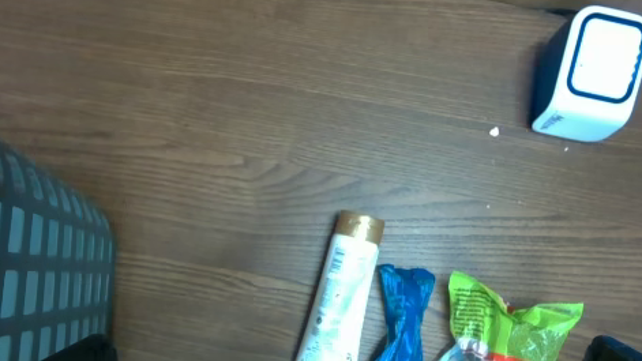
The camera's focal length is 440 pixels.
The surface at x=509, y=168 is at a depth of 50.3 centimetres.
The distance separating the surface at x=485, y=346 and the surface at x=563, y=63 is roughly 30.3 centimetres.
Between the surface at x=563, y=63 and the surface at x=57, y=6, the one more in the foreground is the surface at x=563, y=63.
